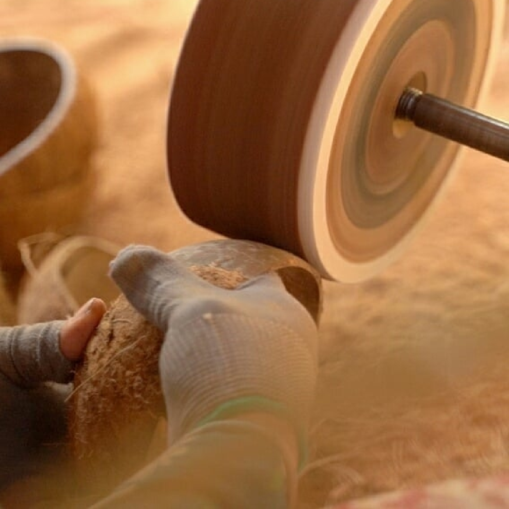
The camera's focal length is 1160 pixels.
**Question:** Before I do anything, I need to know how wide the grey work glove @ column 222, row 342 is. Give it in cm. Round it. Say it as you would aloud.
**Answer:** ten centimetres

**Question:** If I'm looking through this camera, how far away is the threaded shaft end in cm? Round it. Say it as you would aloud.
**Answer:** sixty-five centimetres

